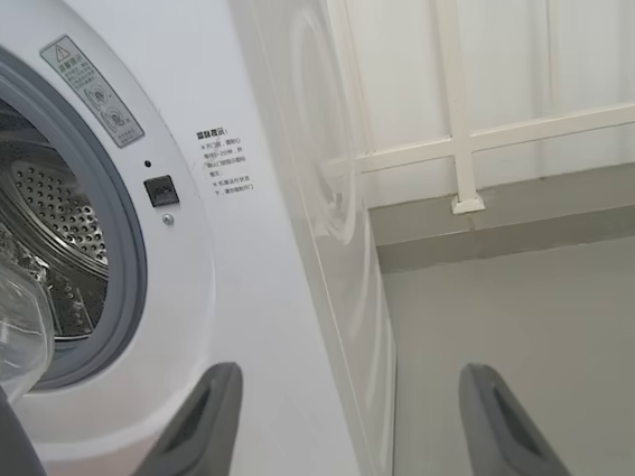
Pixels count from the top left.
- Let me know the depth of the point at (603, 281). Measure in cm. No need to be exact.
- 95 cm.
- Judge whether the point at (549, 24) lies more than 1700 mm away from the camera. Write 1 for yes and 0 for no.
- 0
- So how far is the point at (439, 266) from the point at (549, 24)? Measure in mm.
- 498 mm.
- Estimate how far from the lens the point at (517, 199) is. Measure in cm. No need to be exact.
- 118 cm.
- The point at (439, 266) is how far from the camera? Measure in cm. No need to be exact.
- 113 cm.
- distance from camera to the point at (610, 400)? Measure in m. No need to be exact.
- 0.66 m.
